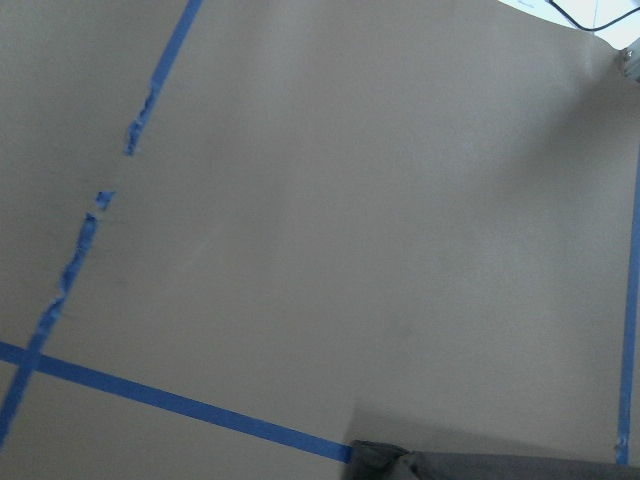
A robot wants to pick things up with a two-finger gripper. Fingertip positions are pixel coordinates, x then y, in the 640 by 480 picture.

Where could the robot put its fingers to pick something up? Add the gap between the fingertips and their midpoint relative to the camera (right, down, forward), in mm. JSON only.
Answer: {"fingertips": [[70, 198], [136, 209]], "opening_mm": 52, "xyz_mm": [-175, -31, 375]}

